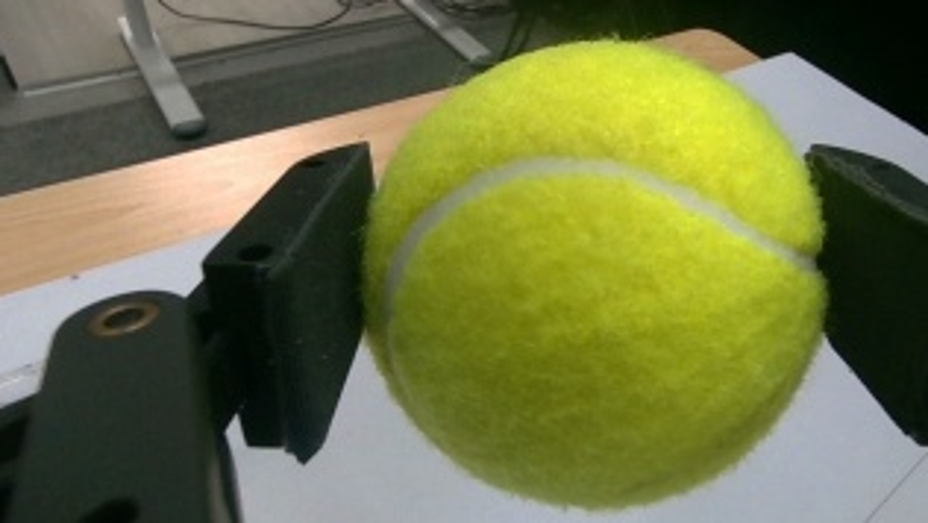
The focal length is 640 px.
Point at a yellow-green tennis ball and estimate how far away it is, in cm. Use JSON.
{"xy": [594, 295], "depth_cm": 8.1}
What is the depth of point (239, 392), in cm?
8.0
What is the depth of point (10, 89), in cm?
142.9
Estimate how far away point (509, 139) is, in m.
0.09
